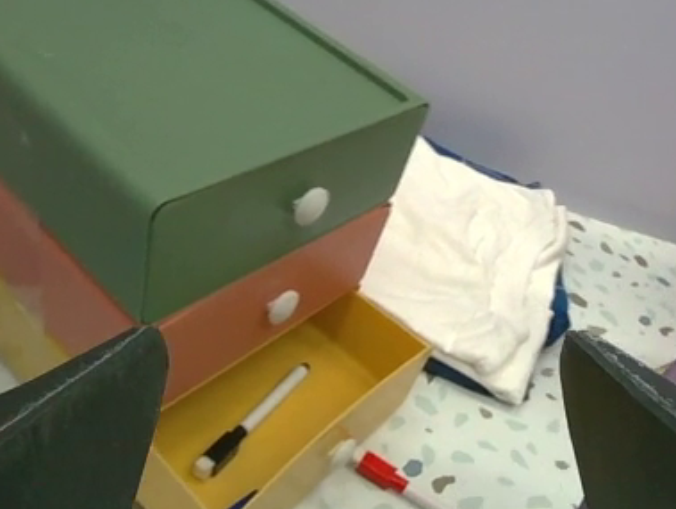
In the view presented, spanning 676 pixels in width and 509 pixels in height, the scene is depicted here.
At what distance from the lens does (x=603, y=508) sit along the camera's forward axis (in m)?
0.12

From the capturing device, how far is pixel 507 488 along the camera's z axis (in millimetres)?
476

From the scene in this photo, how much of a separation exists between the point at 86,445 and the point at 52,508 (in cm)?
1.2

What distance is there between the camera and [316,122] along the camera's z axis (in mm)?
344

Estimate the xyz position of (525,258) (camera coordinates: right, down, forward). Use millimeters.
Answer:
(169, 3, 614)

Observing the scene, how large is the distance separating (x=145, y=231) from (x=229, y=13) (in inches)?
7.38

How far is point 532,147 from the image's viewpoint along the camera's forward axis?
2.469 ft

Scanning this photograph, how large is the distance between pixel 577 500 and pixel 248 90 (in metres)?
0.36

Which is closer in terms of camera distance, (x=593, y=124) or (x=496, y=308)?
(x=496, y=308)

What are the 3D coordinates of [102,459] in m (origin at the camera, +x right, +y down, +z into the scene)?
(-0.039, 0.034, 0.120)

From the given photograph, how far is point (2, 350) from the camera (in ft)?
1.47

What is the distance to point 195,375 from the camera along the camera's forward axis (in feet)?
1.23

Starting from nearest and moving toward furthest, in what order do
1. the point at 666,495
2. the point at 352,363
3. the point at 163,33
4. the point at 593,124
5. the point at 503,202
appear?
the point at 666,495
the point at 163,33
the point at 352,363
the point at 503,202
the point at 593,124

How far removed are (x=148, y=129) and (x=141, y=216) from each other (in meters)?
0.05

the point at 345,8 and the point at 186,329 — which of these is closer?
the point at 186,329

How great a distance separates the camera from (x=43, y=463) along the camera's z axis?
10.0 cm

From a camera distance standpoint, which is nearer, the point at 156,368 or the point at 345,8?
the point at 156,368

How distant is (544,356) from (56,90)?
434 mm

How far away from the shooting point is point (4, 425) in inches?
3.75

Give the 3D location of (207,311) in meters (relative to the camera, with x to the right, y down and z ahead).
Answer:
(-0.062, 0.027, 0.341)

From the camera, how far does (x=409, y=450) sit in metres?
0.48

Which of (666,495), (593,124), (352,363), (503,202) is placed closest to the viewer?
(666,495)

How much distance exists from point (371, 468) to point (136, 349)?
1.124 feet
